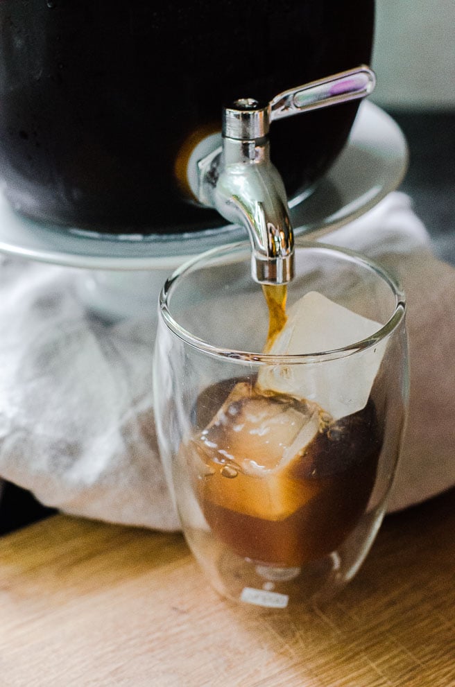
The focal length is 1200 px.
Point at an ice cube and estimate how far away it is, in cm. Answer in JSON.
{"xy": [256, 453], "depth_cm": 40.6}
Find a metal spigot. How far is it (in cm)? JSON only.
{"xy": [255, 172], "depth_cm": 42.1}
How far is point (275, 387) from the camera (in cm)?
40.2
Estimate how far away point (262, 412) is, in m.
0.41
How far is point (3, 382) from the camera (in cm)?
49.9
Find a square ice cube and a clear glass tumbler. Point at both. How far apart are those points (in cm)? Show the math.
Square ice cube: at (331, 374), depth ≈ 39.7 cm
Clear glass tumbler: at (279, 421), depth ≈ 40.7 cm
Gap in the image plane ≈ 2.4 cm
Depth gap = 40.7 − 39.7 = 1.0 cm
Straight-line distance = √(gap in the image plane² + depth gap²) = √(2.4² + 1.0²) = 2.6 cm
